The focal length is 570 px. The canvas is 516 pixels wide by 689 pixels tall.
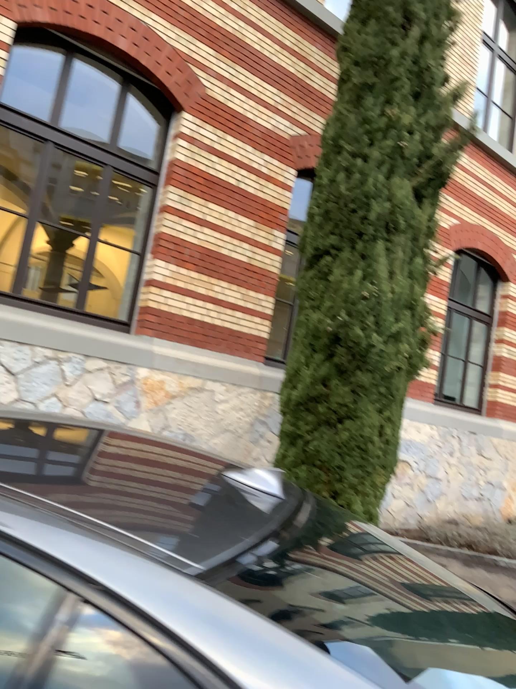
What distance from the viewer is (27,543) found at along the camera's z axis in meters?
0.86

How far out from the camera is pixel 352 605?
1246 mm

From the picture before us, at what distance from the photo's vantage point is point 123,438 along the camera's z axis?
1376 mm

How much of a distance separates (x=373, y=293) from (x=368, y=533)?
3.68 metres

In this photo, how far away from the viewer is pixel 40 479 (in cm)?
105

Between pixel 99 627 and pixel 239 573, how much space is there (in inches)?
9.3

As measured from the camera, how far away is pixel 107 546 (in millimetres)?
891

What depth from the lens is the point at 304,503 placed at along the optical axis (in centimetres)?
138

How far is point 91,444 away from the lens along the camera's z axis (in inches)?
49.8

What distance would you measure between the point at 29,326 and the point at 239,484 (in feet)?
13.6

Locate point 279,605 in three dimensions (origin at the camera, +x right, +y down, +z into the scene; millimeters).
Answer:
(35, 420, 897)

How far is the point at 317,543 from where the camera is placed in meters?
1.24

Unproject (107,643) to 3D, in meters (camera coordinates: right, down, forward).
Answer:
(-0.20, 0.42, 0.78)

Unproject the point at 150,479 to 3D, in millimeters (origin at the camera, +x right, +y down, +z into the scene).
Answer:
(-220, 293, 1183)

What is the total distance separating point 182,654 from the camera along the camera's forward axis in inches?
30.5
